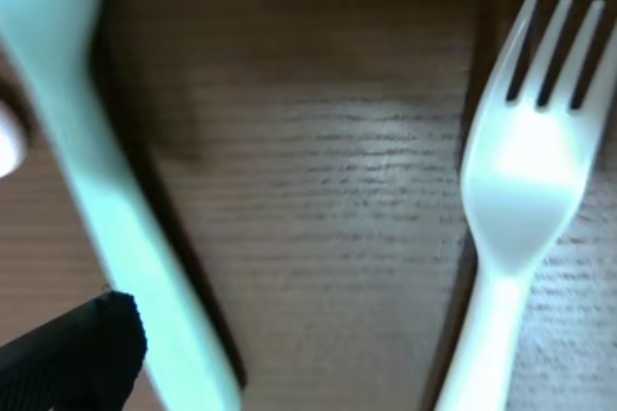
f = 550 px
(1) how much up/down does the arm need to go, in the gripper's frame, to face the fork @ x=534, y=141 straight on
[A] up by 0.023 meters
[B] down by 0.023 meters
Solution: [A]
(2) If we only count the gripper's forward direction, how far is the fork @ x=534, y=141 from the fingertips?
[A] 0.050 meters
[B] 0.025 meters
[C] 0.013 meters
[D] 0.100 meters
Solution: [B]
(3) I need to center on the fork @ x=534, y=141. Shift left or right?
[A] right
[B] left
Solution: [A]
